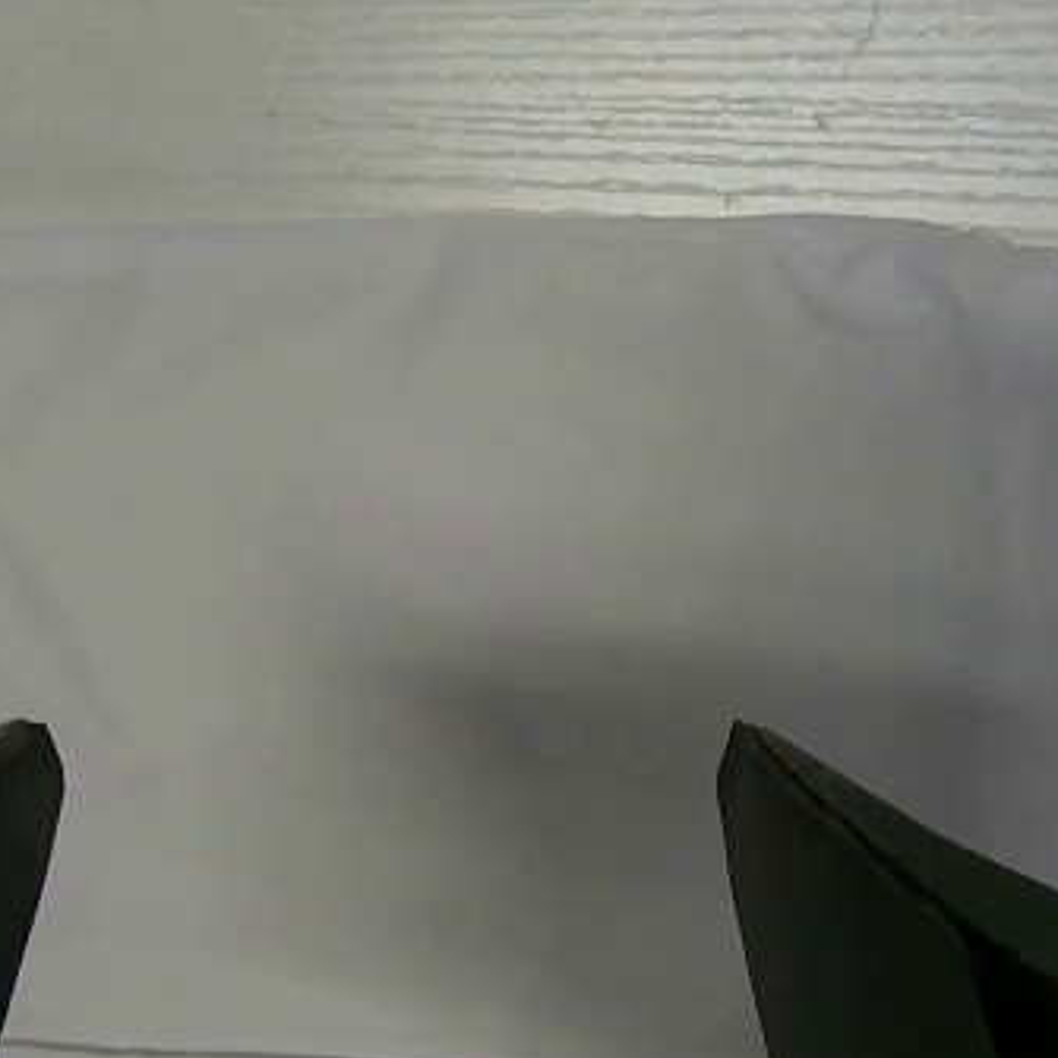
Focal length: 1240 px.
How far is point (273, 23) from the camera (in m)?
0.21
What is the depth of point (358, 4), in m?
0.21
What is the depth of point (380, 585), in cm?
23.0
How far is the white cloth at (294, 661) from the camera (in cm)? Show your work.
Real size ≈ 16.6 cm
Opposite edges: (290, 1051), (299, 230)
Size in the image = sqrt((299 - 290)^2 + (1051 - 230)^2) = 821 px
Depth = focal length * real size / size in the image = 1240 * 16.6 / 821 = 25.1 cm
